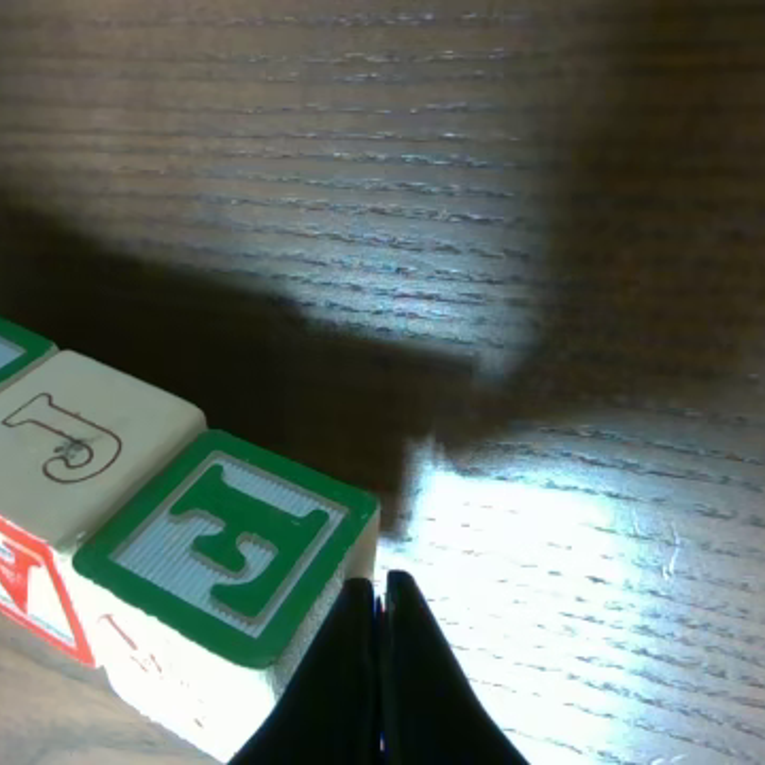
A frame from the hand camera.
1. Sideways move to line up with the green-bordered block at (219, 553), please.
18 mm left
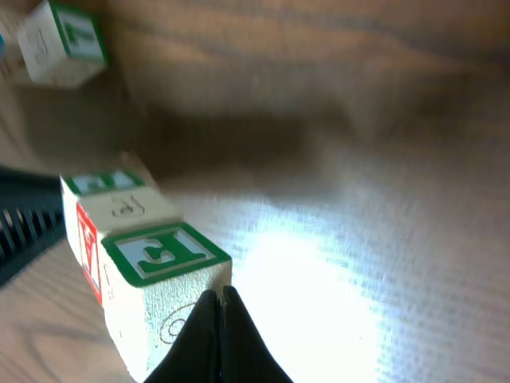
2. Sideways move to line up with the green-bordered block at (164, 264), please.
13 mm left
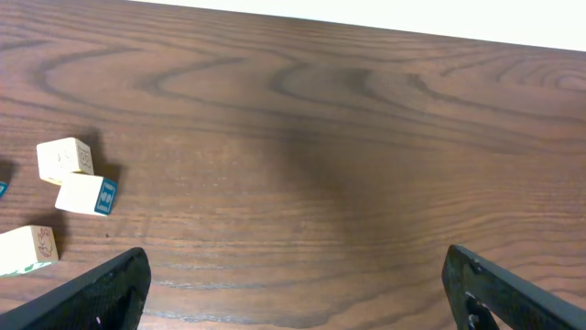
3. Sideways move to line up with the block at (64, 155), please.
[a] 193 mm right [b] 193 mm left
b
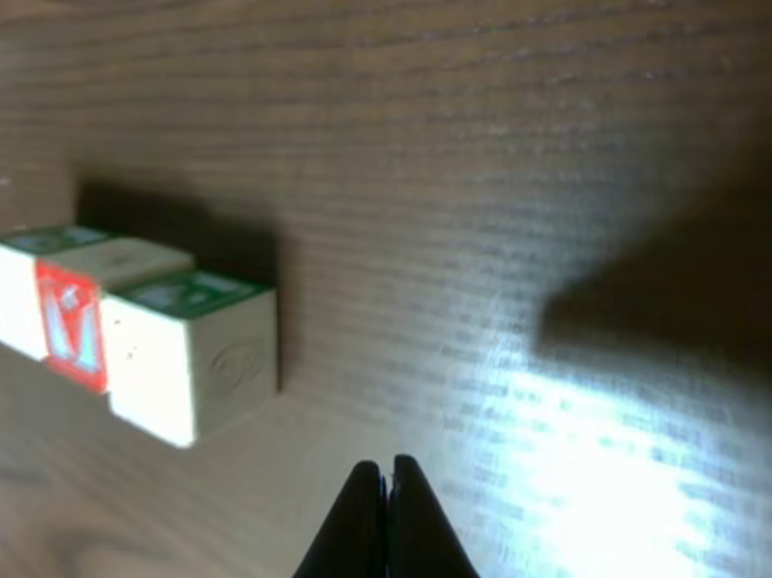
4. Sideways move to line up with the block at (189, 320), please.
[a] 39 mm left [b] 39 mm right
a
